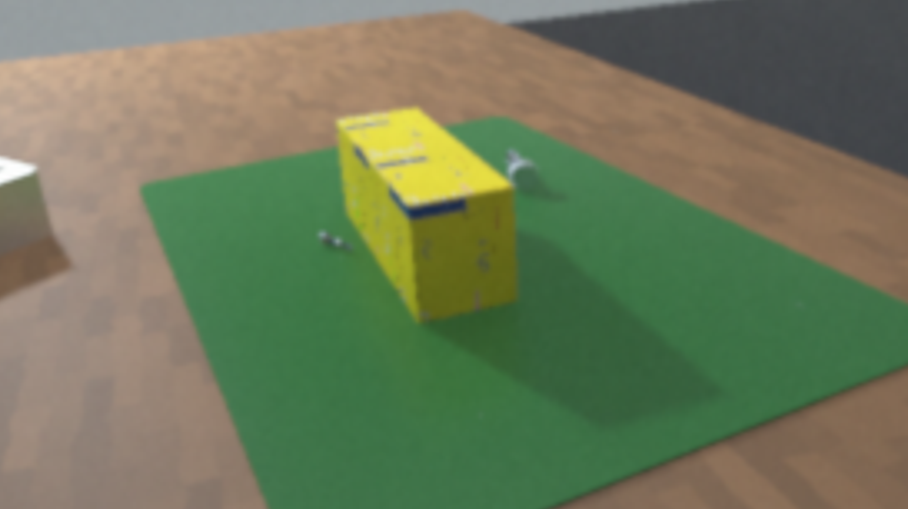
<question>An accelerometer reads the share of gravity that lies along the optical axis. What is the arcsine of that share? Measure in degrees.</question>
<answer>25°</answer>
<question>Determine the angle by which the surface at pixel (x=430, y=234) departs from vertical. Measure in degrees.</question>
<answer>1°</answer>
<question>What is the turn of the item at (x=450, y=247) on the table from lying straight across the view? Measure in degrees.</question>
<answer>71°</answer>
